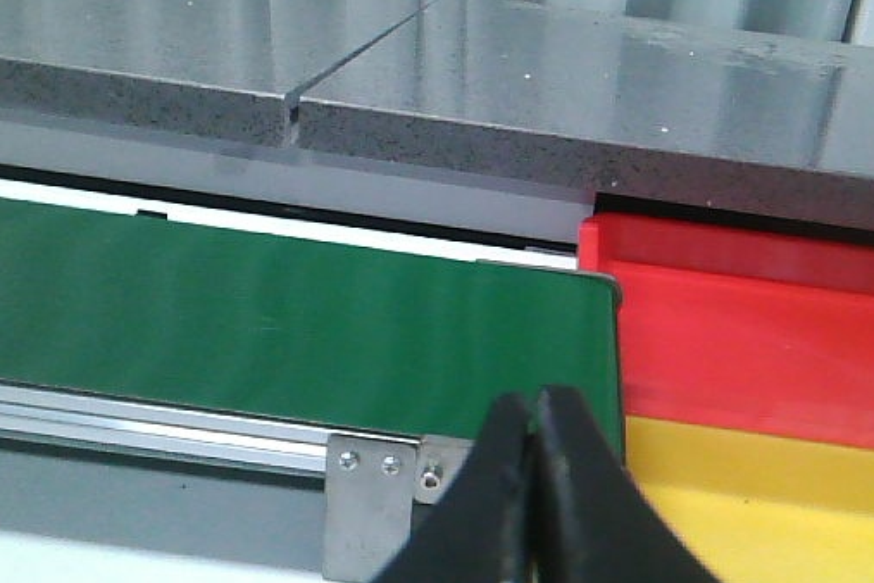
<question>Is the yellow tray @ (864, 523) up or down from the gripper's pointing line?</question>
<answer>down</answer>
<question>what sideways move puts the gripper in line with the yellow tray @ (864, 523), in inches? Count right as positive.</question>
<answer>+5.8</answer>
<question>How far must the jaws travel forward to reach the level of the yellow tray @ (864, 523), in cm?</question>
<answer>22.5</answer>
